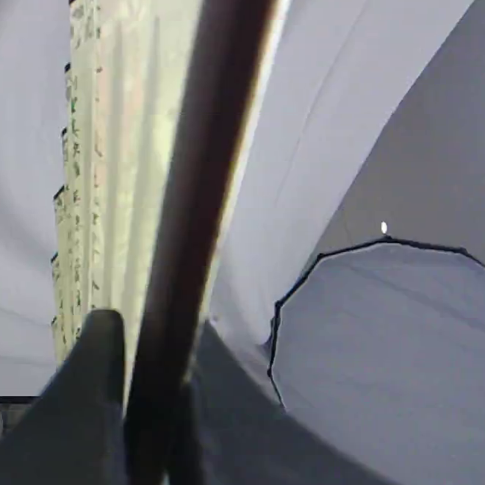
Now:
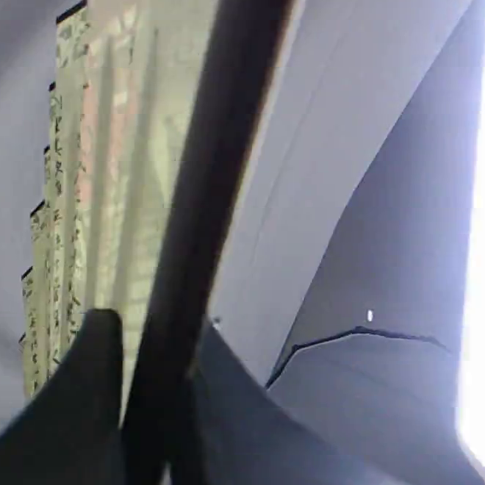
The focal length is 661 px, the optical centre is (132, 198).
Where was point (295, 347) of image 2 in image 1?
[320, 256]
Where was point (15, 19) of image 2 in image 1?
out of view
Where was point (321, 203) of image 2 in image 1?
[370, 103]
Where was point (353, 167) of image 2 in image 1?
[410, 64]
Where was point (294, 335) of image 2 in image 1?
[321, 244]
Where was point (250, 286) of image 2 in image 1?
[285, 191]
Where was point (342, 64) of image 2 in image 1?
out of view
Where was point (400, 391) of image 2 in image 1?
[426, 300]
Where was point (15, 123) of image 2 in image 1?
[47, 6]
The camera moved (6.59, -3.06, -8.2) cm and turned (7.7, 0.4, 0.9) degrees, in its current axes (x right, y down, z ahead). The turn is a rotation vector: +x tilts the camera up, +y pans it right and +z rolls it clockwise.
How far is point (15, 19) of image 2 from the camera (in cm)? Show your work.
Match in image 1: out of view, so can't triangulate
Depth by eye ~ 121.9 cm
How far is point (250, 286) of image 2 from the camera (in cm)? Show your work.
Match in image 1: (285, 191)
Lens distortion: small
Without the rotation = (285, 191) rotated by (-7.7, -0.4, -0.9) degrees = (282, 278)
Shift in x = 282 - 250 = 32 px
Pixels from centre = 282 - 132 = 150 px
Depth = (focal length * move right - pixels from centre * move ahead) / shift = (661 * 6.59 - 150 * (-8.2)) / 32 = (4355.99 - (-1230)) / 32 = 5585.99 / 32 = 174.6 cm
